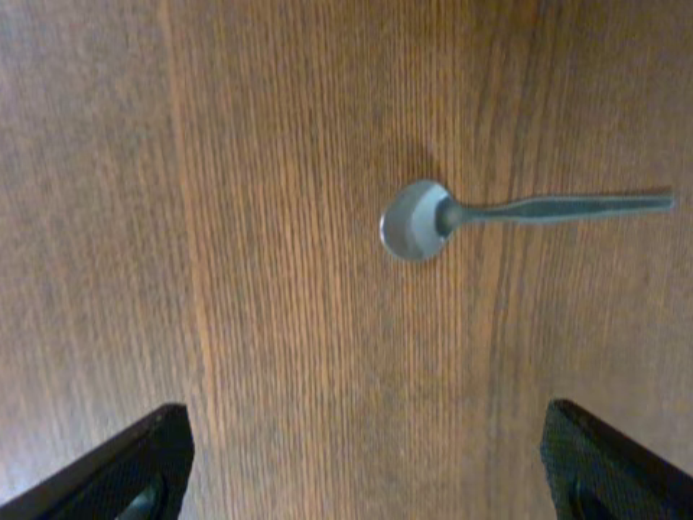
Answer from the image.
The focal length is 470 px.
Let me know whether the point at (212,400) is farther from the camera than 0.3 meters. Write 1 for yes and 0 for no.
0

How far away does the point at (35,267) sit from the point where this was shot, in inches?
5.6 inches

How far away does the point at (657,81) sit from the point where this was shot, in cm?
18.6 centimeters

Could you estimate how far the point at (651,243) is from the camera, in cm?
19.9 centimeters

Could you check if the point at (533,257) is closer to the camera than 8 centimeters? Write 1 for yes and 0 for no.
0

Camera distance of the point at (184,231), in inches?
5.9 inches

